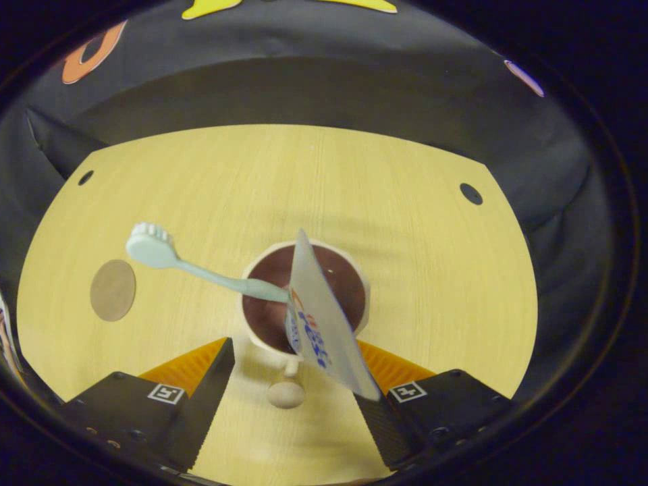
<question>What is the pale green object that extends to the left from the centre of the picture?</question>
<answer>It is a toothbrush.</answer>
<question>depth check: pixel x=401, y=169 beyond pixel x=433, y=311? Return a boolean.</question>
<answer>True</answer>
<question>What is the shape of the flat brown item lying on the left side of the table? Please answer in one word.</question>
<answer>Round</answer>
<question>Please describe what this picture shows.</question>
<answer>A wide-angle view shows two gripper fingers above a light wooden table, with a cup holding a toothbrush and a white tube with printed lettering, set against dark fabric.</answer>
<question>Determine the distance from pixel x=378, y=357 to the cup at x=353, y=269. I need it in cm. Leave out the unit.</question>
<answer>7.0</answer>
<question>Which sits in front relative to the camera, the cup at x=353, y=269 or pixel x=314, y=94?</question>
<answer>cup at x=353, y=269</answer>
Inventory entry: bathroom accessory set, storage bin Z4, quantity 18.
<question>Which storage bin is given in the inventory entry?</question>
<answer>The storage bin given is Z4.</answer>
